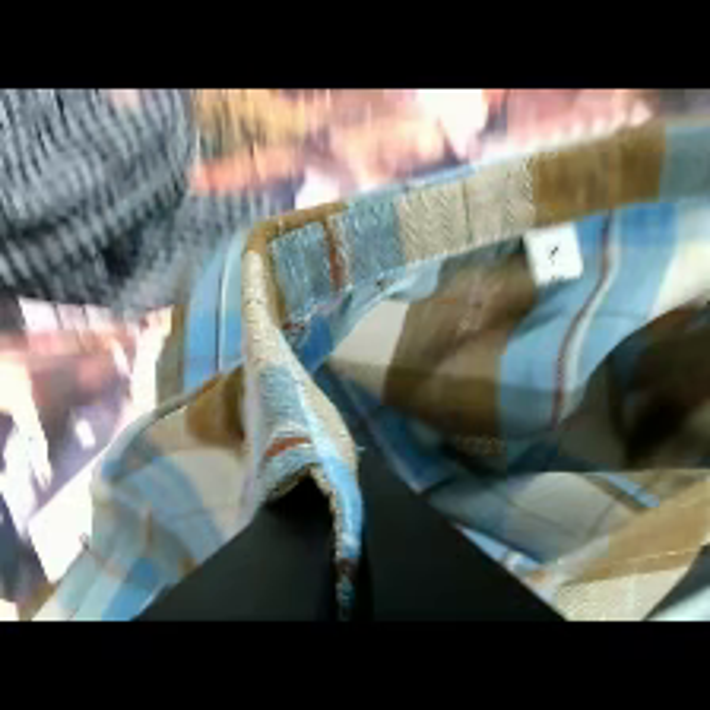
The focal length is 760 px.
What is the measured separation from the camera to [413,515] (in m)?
0.132

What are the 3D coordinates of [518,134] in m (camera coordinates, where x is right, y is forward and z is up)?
(0.145, 0.590, 0.181)

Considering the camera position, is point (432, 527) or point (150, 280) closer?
point (432, 527)

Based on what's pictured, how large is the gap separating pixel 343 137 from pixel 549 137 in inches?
6.43

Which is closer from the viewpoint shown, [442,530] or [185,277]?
[442,530]

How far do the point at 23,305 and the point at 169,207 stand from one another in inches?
4.64

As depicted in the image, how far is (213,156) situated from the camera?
54.7 cm

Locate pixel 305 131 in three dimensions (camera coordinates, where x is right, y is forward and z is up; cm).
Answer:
(-1.9, 56.5, 17.5)

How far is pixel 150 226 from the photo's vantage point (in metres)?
0.523

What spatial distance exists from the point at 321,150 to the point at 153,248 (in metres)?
0.145

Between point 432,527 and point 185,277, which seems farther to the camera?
point 185,277

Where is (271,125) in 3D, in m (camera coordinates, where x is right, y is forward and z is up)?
(-0.044, 0.562, 0.179)

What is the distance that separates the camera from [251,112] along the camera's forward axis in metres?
0.563

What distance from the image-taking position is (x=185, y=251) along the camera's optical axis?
0.522 meters

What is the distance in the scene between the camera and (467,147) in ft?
1.903

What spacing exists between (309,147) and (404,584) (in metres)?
0.490

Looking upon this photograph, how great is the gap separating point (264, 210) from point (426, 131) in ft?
0.470

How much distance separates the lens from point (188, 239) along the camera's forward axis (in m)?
0.525

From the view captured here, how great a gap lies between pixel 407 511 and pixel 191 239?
42.4 centimetres

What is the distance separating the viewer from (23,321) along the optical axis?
49.2 cm

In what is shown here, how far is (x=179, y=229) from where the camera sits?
526 mm
